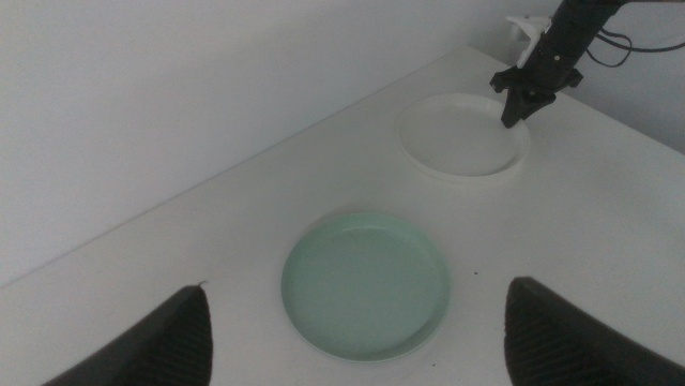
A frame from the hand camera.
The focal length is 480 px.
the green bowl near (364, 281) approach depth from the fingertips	37.7 centimeters
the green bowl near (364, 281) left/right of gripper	right
